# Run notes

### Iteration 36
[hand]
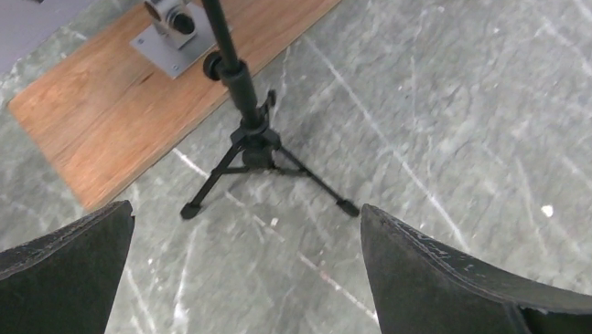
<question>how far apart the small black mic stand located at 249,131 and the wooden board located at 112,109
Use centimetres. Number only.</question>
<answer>22.6</answer>

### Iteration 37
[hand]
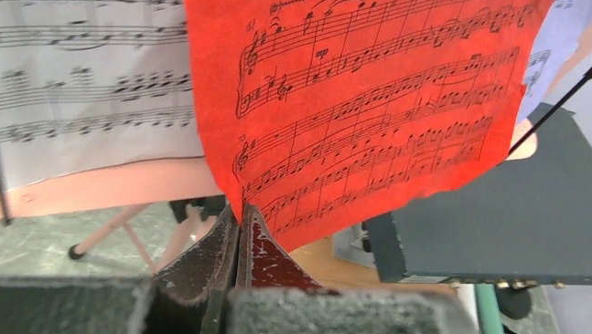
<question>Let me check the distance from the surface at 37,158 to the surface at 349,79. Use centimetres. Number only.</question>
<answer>12.9</answer>
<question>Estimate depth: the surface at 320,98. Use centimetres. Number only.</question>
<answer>15.1</answer>

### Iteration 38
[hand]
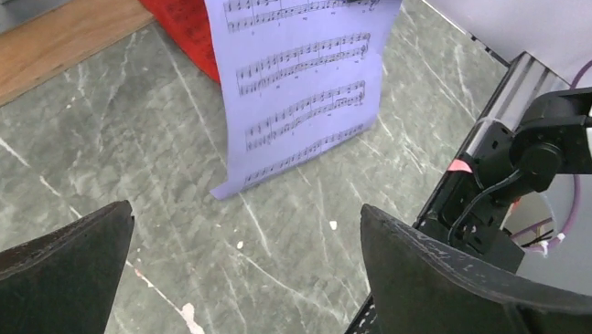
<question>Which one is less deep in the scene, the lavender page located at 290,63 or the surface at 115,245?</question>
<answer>surface at 115,245</answer>
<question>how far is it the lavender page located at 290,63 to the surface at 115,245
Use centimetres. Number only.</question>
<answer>27.2</answer>
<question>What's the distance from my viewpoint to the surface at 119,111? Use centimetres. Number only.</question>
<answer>40.4</answer>

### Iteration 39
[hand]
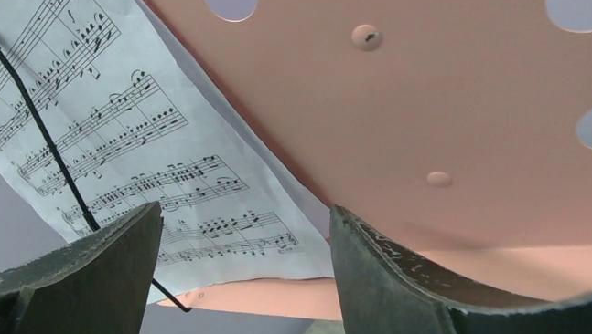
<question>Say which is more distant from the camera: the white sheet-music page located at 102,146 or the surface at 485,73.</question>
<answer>white sheet-music page located at 102,146</answer>
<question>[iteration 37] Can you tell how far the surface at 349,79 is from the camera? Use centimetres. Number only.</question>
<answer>15.3</answer>

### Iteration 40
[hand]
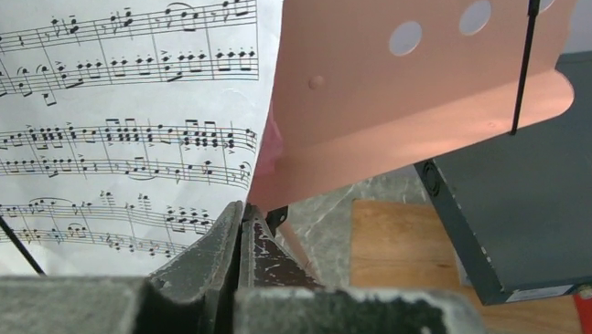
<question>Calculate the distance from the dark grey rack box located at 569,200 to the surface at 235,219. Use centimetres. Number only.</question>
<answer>36.8</answer>
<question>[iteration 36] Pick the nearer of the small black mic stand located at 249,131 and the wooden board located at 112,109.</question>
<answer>small black mic stand</answer>
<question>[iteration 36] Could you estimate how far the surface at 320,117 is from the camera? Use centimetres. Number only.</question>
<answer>43.4</answer>
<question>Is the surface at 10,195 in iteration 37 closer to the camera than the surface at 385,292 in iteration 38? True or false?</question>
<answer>False.</answer>
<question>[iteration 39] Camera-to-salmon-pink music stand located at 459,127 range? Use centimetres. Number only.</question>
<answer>13.4</answer>
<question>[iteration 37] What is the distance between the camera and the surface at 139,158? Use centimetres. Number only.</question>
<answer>17.6</answer>
